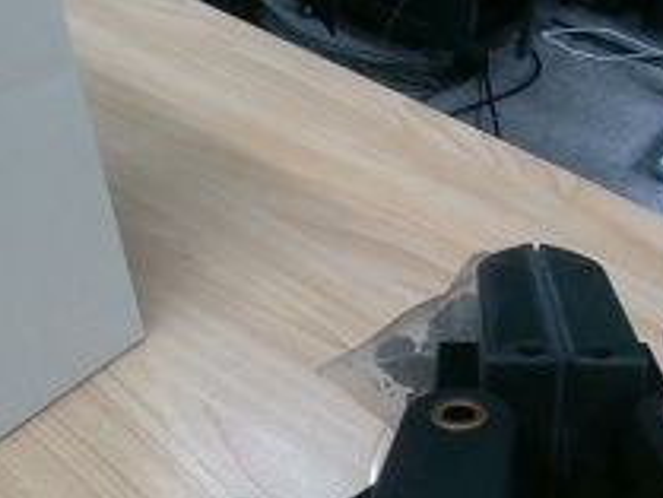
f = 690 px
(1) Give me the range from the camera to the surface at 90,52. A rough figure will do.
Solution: 48cm
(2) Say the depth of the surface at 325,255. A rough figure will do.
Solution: 34cm
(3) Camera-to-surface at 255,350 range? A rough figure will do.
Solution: 30cm
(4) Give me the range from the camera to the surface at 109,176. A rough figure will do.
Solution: 39cm
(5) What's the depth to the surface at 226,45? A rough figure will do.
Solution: 50cm
